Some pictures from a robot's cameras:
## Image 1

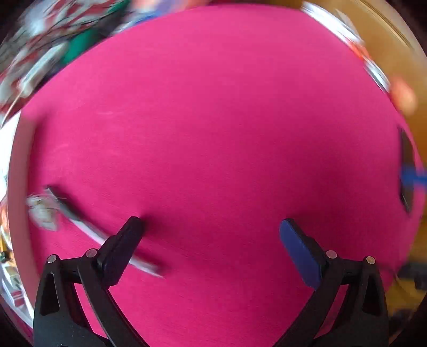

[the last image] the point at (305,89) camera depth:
15.6 centimetres
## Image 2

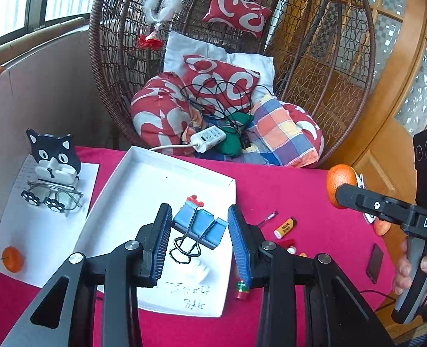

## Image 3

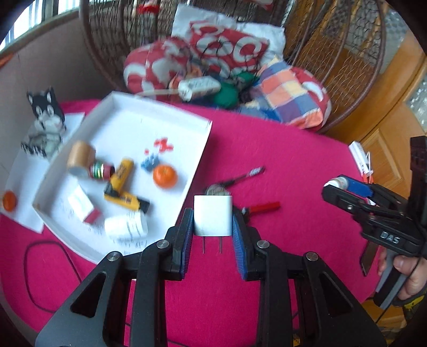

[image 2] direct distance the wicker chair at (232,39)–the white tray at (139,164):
84.8 centimetres
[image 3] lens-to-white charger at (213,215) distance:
10.4 centimetres
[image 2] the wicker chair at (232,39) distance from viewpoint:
83.0 centimetres
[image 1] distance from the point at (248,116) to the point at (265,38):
16.4 centimetres
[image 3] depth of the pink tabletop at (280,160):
36.9 centimetres
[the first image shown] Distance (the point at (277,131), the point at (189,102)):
8.5 centimetres
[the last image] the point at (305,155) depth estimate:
40.2 centimetres
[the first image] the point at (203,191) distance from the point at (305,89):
16.9 centimetres
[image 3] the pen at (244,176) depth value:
31.7 centimetres
